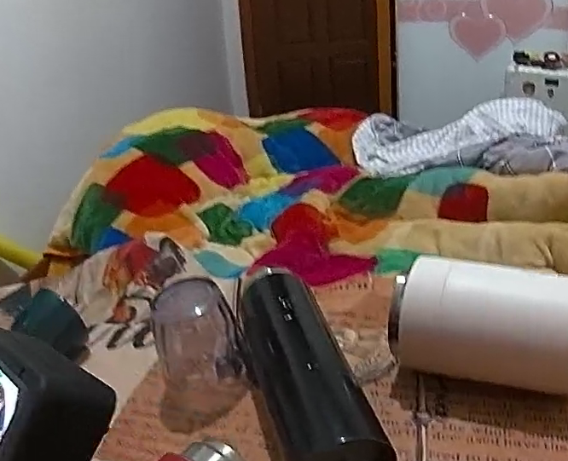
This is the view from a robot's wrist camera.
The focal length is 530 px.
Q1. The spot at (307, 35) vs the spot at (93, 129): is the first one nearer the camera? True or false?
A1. False.

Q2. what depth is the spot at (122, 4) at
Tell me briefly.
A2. About 2.1 metres.

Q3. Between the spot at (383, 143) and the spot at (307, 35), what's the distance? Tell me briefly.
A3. It's about 2.0 metres.

